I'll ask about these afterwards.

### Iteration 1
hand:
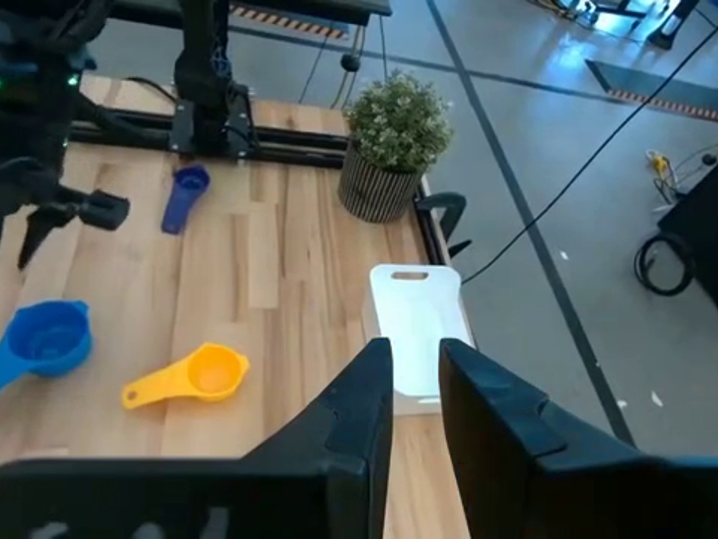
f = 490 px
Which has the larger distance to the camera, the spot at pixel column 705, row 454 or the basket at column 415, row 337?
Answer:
spot at pixel column 705, row 454
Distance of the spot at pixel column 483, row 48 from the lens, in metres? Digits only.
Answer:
3.42
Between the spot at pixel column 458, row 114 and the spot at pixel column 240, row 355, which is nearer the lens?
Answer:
spot at pixel column 240, row 355

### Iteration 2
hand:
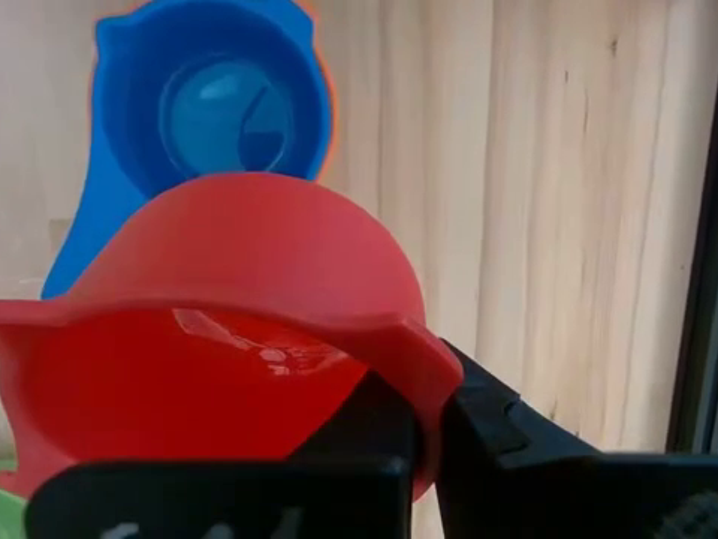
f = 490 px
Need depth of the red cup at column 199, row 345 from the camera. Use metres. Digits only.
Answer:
0.13
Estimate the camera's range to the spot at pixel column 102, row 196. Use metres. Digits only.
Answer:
0.17
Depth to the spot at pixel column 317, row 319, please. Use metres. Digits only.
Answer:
0.07

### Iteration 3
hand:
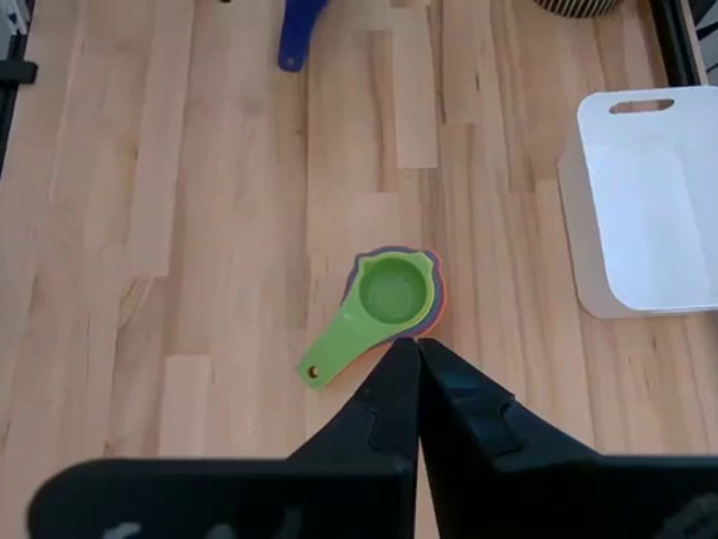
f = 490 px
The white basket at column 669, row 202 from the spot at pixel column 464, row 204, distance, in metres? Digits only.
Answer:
0.20
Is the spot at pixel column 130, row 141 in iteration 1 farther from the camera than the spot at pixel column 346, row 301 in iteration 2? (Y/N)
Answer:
Y.

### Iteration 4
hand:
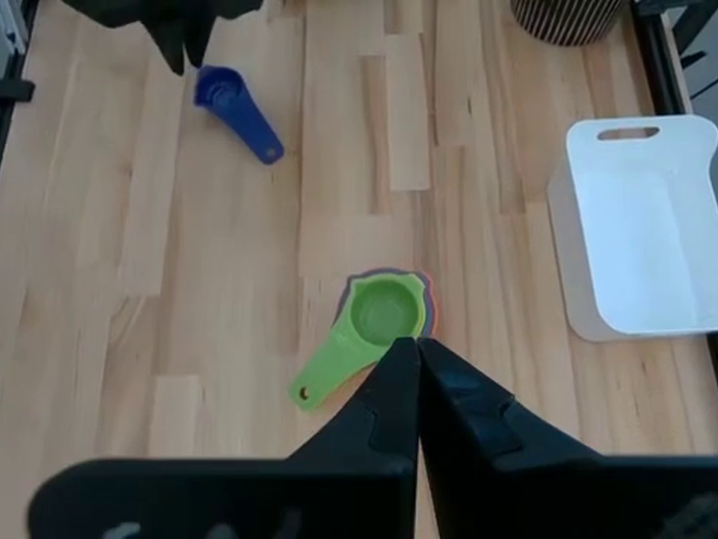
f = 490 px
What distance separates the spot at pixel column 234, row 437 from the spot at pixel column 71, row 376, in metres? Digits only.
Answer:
0.17
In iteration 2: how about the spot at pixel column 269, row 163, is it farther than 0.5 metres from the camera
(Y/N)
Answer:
N.
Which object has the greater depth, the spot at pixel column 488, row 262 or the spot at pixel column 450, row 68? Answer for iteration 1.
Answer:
spot at pixel column 450, row 68
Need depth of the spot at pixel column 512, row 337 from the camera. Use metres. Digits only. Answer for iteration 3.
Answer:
0.45
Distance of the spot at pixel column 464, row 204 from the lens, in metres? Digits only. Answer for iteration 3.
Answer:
0.49
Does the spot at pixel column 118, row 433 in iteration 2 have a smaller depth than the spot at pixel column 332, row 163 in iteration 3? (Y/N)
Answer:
Y.
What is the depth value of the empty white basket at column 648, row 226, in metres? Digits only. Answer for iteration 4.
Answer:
0.48
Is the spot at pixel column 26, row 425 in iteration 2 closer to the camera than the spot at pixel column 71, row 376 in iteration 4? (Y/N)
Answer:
Y.
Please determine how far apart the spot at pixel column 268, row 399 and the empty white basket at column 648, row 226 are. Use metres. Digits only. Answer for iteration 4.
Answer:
0.41
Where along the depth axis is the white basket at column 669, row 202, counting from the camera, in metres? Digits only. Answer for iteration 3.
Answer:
0.47
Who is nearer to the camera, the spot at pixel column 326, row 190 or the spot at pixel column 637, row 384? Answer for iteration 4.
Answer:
spot at pixel column 637, row 384
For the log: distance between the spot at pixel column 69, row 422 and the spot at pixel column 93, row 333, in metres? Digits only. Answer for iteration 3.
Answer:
0.08
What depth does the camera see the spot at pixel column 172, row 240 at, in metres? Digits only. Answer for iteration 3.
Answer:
0.50
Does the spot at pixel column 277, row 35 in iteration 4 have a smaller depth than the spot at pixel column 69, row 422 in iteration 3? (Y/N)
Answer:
N.
